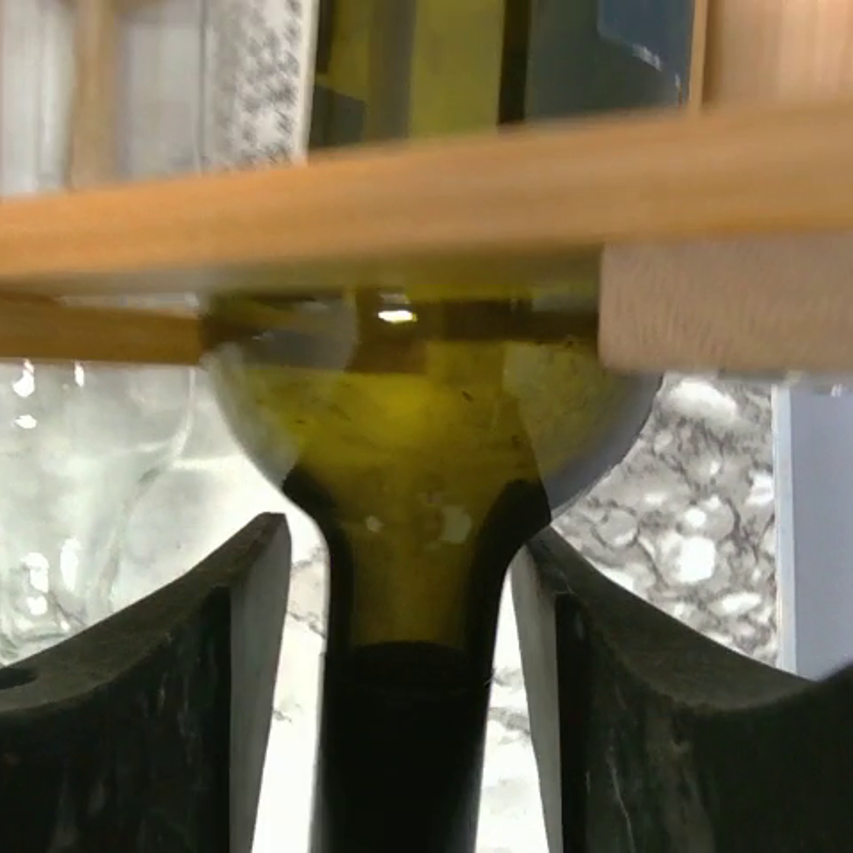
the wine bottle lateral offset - Right 0.5 centimetres
